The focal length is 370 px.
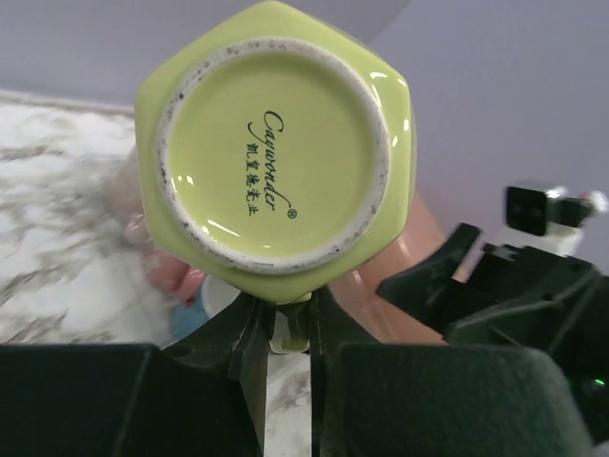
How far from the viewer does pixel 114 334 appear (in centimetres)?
42.2

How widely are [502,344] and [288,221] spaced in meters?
0.229

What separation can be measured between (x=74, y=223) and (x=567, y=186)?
2.535 ft

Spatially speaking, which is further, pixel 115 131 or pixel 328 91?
pixel 115 131

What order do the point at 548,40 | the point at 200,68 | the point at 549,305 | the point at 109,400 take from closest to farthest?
the point at 109,400 < the point at 200,68 < the point at 549,305 < the point at 548,40

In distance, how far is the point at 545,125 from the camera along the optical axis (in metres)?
0.653

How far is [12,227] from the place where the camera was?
40.3cm

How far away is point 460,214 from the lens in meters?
0.760

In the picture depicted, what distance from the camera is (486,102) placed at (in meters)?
0.700

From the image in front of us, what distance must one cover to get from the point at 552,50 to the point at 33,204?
0.813 meters

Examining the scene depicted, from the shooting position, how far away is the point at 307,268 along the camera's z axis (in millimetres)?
88

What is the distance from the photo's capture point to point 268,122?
8.2cm

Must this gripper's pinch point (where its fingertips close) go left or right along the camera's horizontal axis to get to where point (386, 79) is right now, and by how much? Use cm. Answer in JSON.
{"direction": "right", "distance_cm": 2.4}

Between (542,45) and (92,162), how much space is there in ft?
2.457

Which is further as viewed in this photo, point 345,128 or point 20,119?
point 20,119

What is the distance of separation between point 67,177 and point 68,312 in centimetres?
18.1

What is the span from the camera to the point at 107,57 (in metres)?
0.508

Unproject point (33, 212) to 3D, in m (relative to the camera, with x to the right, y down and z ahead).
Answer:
(-0.316, -0.023, 0.425)

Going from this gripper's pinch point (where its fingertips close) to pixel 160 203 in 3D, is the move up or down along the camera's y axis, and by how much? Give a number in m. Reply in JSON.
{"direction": "up", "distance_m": 0.025}

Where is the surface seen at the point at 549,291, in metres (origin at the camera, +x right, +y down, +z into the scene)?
(0.169, 0.041, 0.258)

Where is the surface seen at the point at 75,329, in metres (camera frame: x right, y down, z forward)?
(-0.249, 0.104, 0.396)

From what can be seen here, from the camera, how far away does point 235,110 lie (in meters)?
0.080

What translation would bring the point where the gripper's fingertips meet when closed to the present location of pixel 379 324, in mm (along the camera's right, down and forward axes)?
(120, 126, 444)

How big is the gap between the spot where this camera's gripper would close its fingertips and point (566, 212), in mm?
266

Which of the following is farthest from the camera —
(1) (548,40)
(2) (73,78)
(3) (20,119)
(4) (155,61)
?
(1) (548,40)

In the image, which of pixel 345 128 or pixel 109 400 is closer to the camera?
pixel 109 400

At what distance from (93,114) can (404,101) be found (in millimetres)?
597
